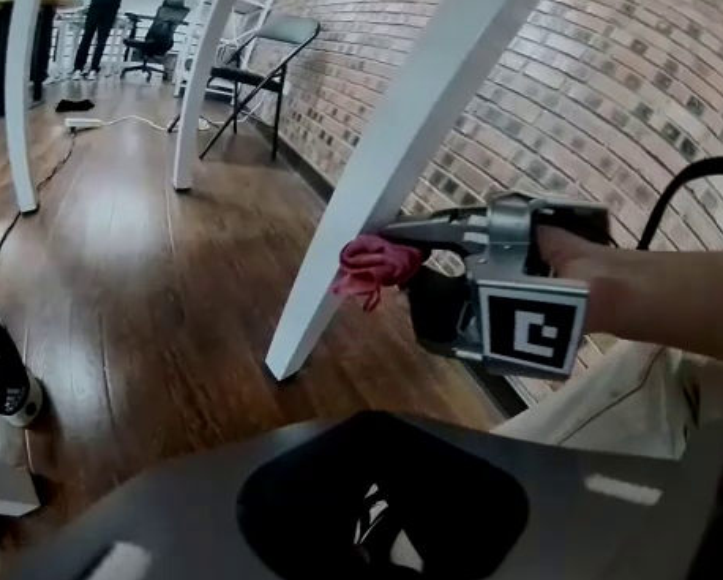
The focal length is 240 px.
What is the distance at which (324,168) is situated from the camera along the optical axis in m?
1.087

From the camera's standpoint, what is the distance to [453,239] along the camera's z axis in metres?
0.177

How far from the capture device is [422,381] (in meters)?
0.601

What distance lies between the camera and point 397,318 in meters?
0.742

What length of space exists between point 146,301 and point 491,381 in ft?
3.067

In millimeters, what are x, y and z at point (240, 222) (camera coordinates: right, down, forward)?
(-397, -224, 724)

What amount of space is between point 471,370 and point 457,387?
10.0cm

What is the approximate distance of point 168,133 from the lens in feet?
3.124

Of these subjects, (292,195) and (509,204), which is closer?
(509,204)

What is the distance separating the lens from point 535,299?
0.317 ft

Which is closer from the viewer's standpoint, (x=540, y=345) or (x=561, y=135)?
(x=540, y=345)

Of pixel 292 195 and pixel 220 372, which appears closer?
pixel 220 372

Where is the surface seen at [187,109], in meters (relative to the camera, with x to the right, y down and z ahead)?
(-0.510, -0.526, 0.507)

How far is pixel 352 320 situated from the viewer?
2.135 feet

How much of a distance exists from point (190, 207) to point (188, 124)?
0.860 ft

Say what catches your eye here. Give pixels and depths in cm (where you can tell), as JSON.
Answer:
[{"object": "bunched red cloth", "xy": [374, 267], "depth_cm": 20.3}, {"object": "slanted white table leg", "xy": [414, 138], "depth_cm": 16.9}, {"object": "shoe", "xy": [5, 387]}, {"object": "folding chair", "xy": [254, 65]}]

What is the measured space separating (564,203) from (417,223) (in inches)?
4.55

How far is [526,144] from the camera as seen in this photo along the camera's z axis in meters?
0.503
